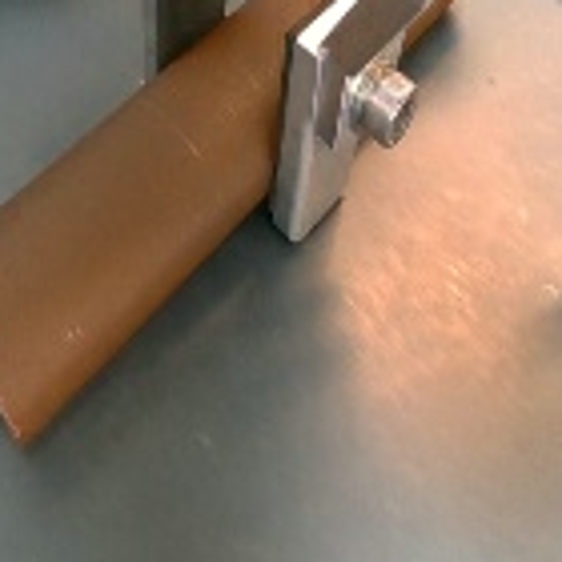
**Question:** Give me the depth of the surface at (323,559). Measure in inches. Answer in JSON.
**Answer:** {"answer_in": 4.4}

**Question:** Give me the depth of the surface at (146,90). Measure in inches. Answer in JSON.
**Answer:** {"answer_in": 5.6}

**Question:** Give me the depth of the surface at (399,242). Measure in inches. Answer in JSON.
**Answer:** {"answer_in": 5.8}

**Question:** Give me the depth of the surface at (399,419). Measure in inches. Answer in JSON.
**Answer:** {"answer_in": 5.0}

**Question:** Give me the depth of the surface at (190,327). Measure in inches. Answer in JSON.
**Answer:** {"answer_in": 5.2}

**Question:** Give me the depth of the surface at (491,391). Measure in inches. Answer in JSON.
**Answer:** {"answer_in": 5.2}

